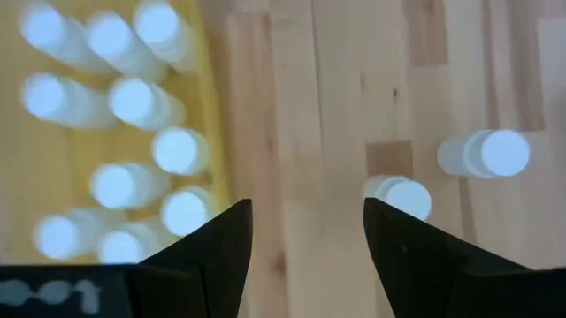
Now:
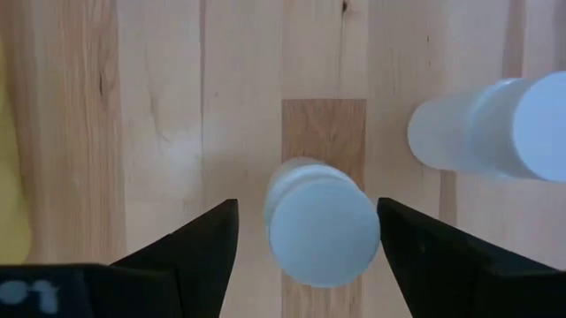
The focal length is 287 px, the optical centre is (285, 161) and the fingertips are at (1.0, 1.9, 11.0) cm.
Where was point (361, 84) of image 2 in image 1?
[407, 132]
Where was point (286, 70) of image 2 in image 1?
[366, 127]
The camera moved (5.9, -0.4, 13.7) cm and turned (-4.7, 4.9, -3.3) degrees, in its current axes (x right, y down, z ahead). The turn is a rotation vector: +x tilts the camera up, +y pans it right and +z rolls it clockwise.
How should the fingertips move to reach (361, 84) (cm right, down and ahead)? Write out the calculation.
Match in image 1: (407, 132)
Lens distortion: small
With the camera's turn undone = (407, 132) rotated by (4.7, -4.9, 3.3) degrees = (382, 116)
Disparity in y = 116 − 84 = 32 px
Pixels from centre = 116 − 161 = -45 px
Depth = (focal length × move down − pixels from centre × move ahead) ÷ disparity = (287 × (-0.4) − (-45) × 13.7) ÷ 32 = (-114.8 − (-616.5)) ÷ 32 = 501.7 ÷ 32 = 15.7 cm
Right of the camera = (x − centre x) × depth ÷ focal length = (361 − 285) × 15.7 ÷ 287 = 4.2 cm
Down from the camera = (y − centre y) × depth ÷ focal length = (84 − 161) × 15.7 ÷ 287 = -4.2 cm
From the fingertips = (right, down, depth) − fingertips = (4.2, -4.2, 15.7) − (1.0, 1.9, 11.0) = (3.2, -6.1, 4.7) cm
Between the fingers? no
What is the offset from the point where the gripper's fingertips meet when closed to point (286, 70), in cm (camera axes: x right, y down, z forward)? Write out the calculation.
Match in image 1: (366, 127)
Lens distortion: small
With the camera's turn undone = (366, 127) rotated by (4.7, -4.9, 3.3) degrees = (343, 108)
Disparity in x = 343 − 286 = 57 px
Pixels from centre = 343 − 285 = 58 px
Depth = (focal length × move right − pixels from centre × move ahead) ÷ disparity = (287 × 5.9 − 58 × 13.7) ÷ 57 = (1693.3 − 794.6) ÷ 57 = 898.7 ÷ 57 = 15.8 cm
Right of the camera = (x − centre x) × depth ÷ focal length = (286 − 285) × 15.8 ÷ 287 = 0.1 cm
Down from the camera = (y − centre y) × depth ÷ focal length = (70 − 161) × 15.8 ÷ 287 = -5.0 cm
From the fingertips = (right, down, depth) − fingertips = (0.1, -5.0, 15.8) − (1.0, 1.9, 11.0) = (-0.9, -6.9, 4.8) cm
Between the fingers? no
